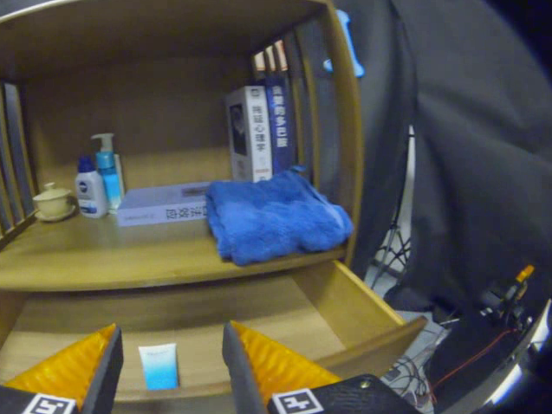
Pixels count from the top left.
> Guess how far the countertop seen at column 98, row 257 is from the lens. Tell me briefly.
Depth: 32.3 centimeters.
> the camera and the surface at column 256, row 177 less than 80 centimeters apart?
Yep
> Checking: how far is the surface at column 175, row 298 from my camera right now? Tell me briefly.
The camera is 41.2 centimeters from the surface at column 175, row 298.
> Say whether the surface at column 256, row 352 is located less than 19 centimeters from the camera that shot this.
Yep
> Say the depth of the surface at column 50, row 74. Tell me briefly.
The camera is 40.7 centimeters from the surface at column 50, row 74.
> The countertop seen at column 98, row 257 to the surface at column 383, row 250, how far? Tell me briefly.
Looks like 150.5 centimeters.
> For this image, determine the depth of the surface at column 383, row 250. Tell me briefly.
Approximately 153.6 centimeters.
